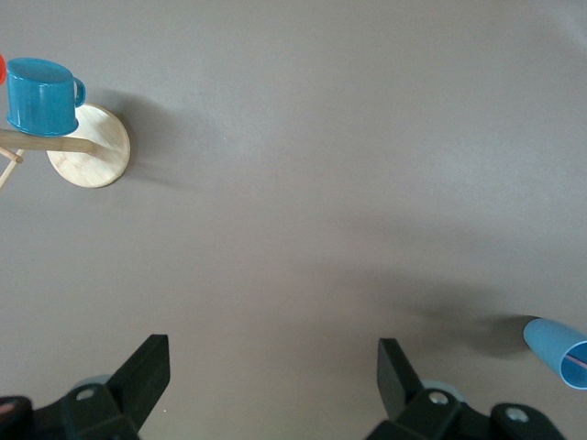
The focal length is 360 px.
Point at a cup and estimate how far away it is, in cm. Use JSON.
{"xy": [46, 93], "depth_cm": 40.9}
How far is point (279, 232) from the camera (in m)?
0.59
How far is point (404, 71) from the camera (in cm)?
55.1
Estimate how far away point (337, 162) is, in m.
0.57
